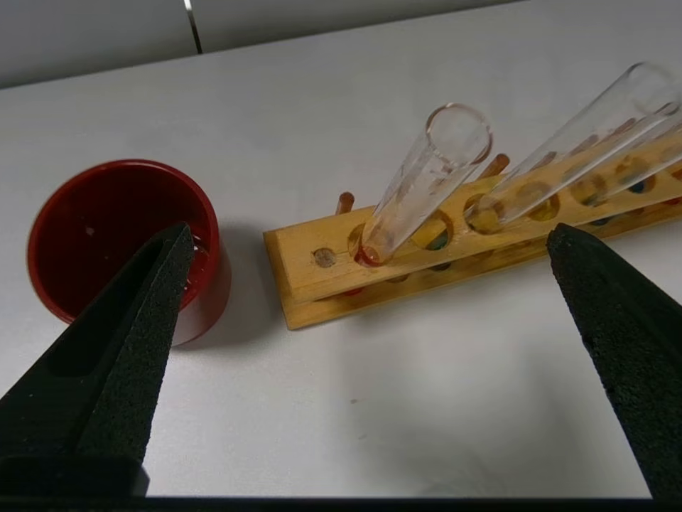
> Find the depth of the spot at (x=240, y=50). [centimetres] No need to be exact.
roughly 34 centimeters
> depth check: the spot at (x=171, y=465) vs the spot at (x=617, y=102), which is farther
the spot at (x=171, y=465)
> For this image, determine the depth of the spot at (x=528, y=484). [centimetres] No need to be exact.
roughly 27 centimeters
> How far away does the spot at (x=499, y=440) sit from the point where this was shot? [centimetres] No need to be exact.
roughly 28 centimeters
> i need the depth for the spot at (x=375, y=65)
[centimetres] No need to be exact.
roughly 35 centimeters
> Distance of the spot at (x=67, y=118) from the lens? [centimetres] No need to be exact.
roughly 31 centimeters
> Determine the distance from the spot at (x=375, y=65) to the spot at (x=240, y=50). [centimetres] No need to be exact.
roughly 10 centimeters
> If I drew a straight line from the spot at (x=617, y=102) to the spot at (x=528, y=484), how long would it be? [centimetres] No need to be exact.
roughly 23 centimeters
